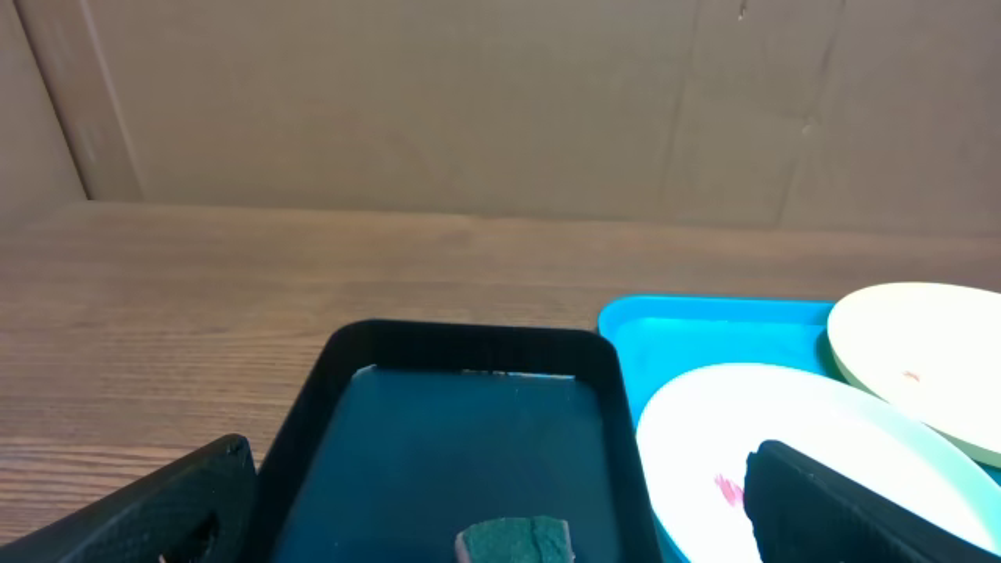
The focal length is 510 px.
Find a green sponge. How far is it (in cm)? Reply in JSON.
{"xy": [505, 540], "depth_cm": 22.7}
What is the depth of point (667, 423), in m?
0.304
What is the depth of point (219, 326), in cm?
40.8
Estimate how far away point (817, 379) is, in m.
0.328
